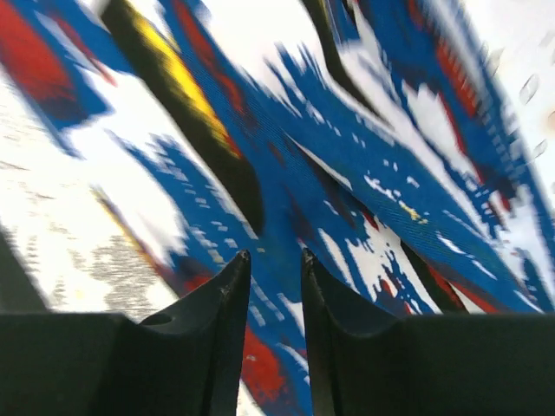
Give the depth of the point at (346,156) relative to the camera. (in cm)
16.3
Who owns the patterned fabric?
Can't tell who owns it from the photo.
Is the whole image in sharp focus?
No, much of it is blurry, especially toward the upper left.
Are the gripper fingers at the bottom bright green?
No, they're black.
